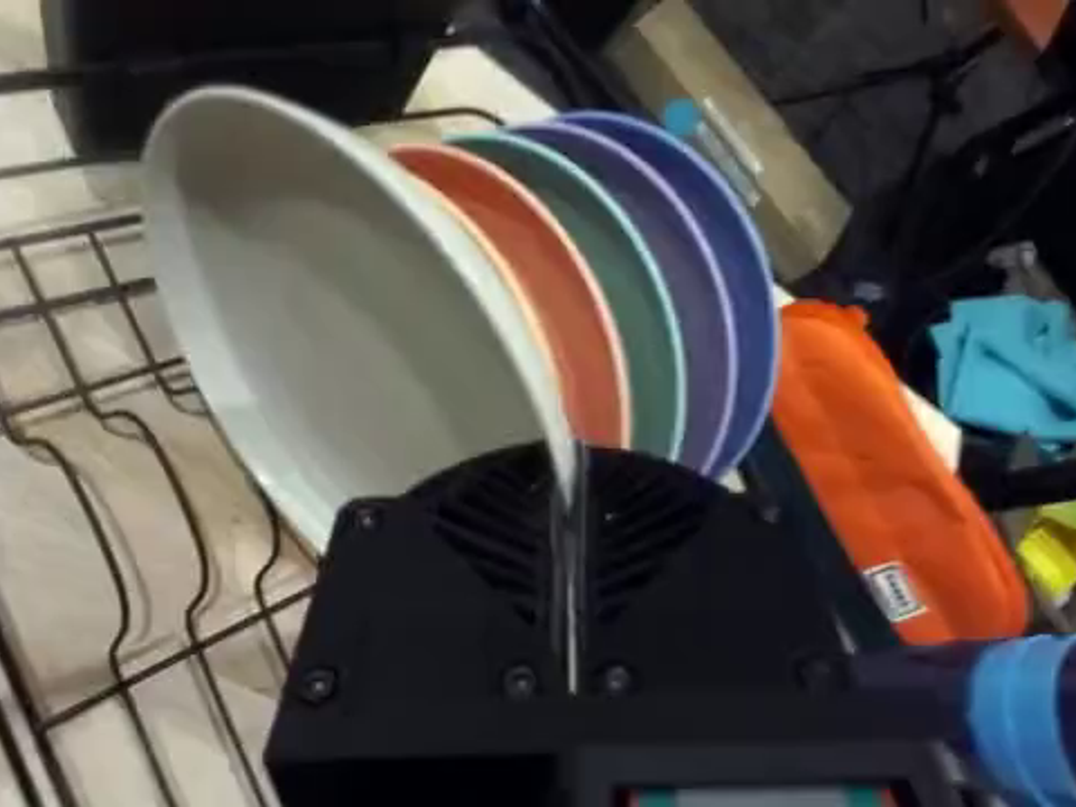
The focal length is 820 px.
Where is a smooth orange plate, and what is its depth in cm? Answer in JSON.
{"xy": [521, 232], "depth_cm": 27.3}
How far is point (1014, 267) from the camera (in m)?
2.092
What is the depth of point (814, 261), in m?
1.783
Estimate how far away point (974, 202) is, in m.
2.172
